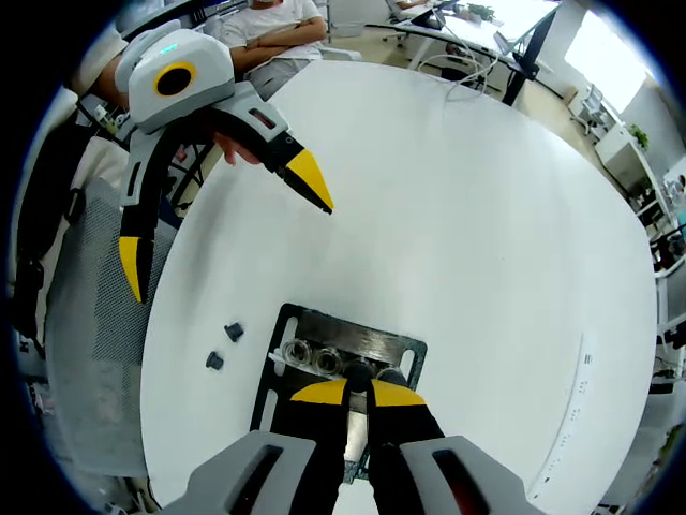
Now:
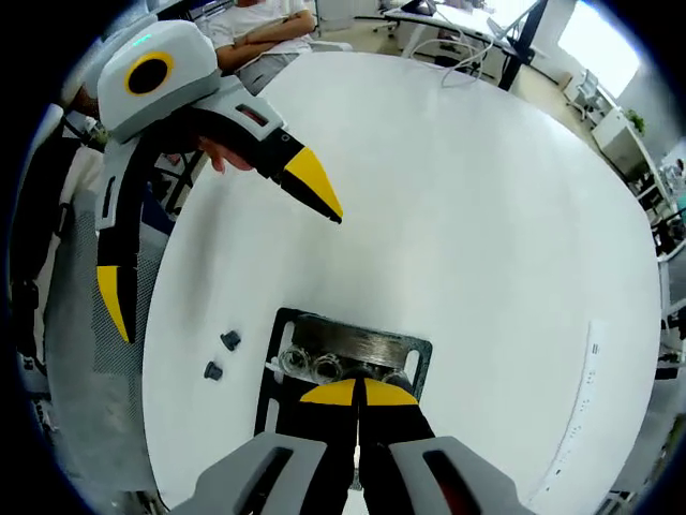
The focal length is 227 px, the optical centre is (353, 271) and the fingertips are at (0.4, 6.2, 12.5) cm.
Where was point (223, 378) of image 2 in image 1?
[223, 368]
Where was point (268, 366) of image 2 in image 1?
[270, 356]
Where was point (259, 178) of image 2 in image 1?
[266, 172]
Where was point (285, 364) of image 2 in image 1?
[287, 355]
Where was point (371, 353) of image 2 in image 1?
[369, 348]
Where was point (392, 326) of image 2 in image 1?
[390, 326]
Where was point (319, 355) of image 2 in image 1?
[321, 348]
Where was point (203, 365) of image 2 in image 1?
[205, 355]
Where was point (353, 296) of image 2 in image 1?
[352, 295]
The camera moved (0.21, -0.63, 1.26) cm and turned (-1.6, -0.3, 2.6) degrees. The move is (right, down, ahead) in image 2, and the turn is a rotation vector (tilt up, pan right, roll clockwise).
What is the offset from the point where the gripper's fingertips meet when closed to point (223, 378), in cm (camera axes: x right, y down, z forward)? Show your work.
In image 1: (223, 368)
Lens distortion: too large to triangulate
Depth ≈ 17.8 cm
Right of the camera ≈ -12.8 cm
Down from the camera ≈ 10.5 cm
From the fingertips = (right, down, depth) - fingertips = (-12.8, 10.5, 17.8) - (0.4, 6.2, 12.5) = (-13.2, 4.3, 5.3) cm
Is that point where the fingertips would close? no
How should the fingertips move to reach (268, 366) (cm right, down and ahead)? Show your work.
In image 1: (270, 356)
Lens distortion: too large to triangulate
Depth ≈ 14.3 cm
Right of the camera ≈ -6.0 cm
Down from the camera ≈ 6.7 cm
From the fingertips = (right, down, depth) - fingertips = (-6.0, 6.7, 14.3) - (0.4, 6.2, 12.5) = (-6.4, 0.5, 1.8) cm
Is that point where the fingertips would close? no
